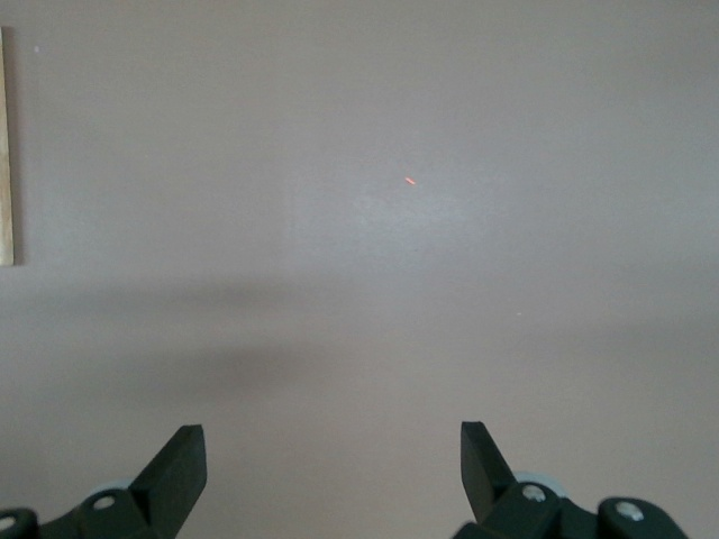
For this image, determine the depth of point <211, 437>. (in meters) 0.473 meters
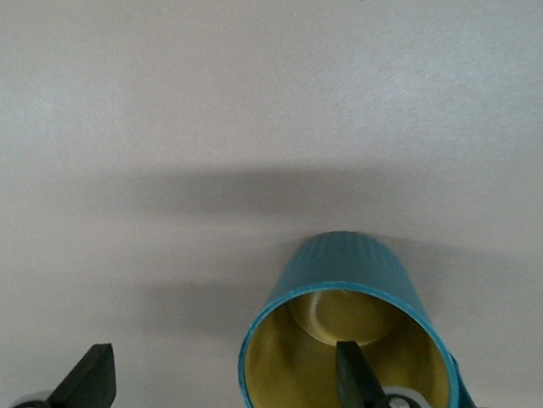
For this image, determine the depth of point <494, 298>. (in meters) 0.225 meters
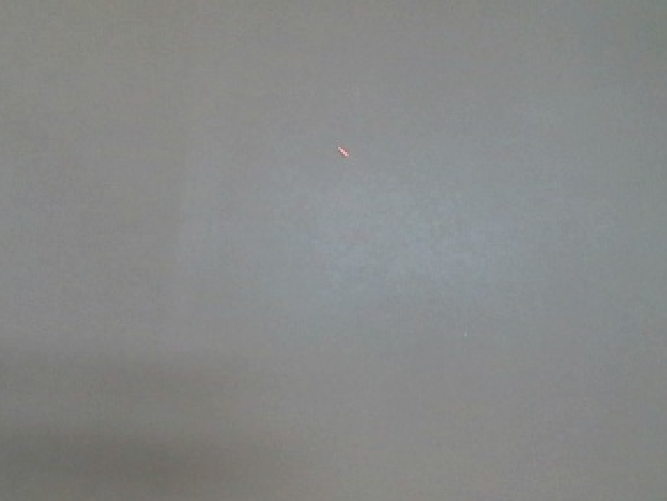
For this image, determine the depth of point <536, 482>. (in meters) 0.616 meters
